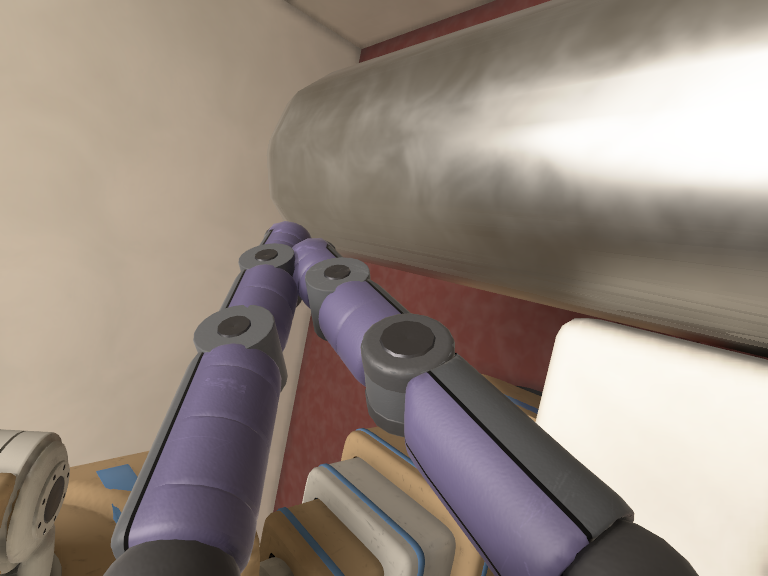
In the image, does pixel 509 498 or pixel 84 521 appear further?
pixel 84 521

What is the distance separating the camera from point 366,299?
0.098 meters

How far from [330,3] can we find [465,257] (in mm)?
1473

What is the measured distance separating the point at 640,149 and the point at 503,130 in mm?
90

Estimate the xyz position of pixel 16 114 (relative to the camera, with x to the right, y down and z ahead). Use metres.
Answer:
(-0.964, -0.455, 1.090)

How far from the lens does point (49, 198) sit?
116.7cm

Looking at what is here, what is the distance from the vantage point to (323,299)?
10.5cm

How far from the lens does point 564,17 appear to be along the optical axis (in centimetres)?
27.9

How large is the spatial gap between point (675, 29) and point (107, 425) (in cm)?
168.3

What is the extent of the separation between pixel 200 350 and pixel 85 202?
143.6 centimetres

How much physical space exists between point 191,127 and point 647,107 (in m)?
1.449

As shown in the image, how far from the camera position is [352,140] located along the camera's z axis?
416 millimetres

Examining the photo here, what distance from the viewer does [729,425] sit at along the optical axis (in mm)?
225

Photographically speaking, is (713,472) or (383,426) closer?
(383,426)

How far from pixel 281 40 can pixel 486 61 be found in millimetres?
1465

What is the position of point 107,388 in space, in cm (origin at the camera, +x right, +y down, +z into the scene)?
(-90.2, 32.8, 135.5)

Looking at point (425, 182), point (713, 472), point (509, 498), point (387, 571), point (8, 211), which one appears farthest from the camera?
point (8, 211)

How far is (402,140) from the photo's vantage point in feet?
1.194

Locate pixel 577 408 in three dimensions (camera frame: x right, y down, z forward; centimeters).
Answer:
(13.2, 8.2, 28.4)

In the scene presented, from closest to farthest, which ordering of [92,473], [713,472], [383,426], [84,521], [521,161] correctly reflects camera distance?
1. [383,426]
2. [713,472]
3. [521,161]
4. [84,521]
5. [92,473]

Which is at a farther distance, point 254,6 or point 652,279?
point 254,6

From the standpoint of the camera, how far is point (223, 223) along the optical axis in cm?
149.7

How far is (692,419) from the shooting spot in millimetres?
237
